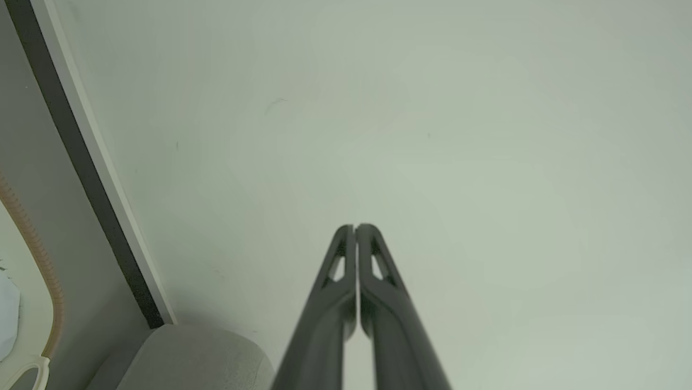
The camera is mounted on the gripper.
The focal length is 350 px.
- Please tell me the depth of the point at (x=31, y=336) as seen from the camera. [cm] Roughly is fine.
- 40 centimetres
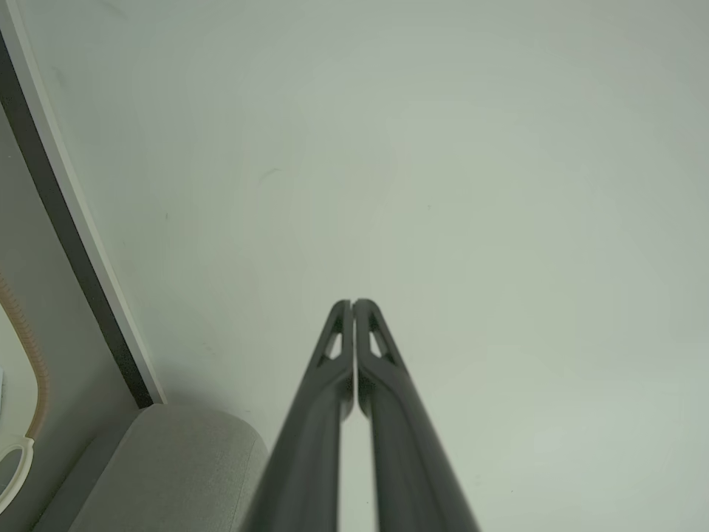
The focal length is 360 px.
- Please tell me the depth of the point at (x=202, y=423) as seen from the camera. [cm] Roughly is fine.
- 64 centimetres
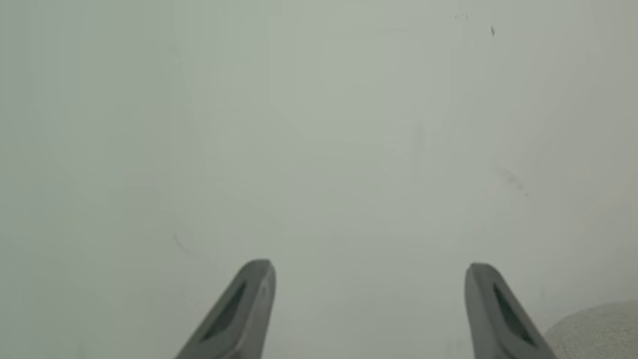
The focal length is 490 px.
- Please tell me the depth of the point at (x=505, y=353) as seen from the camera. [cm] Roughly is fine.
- 8 centimetres
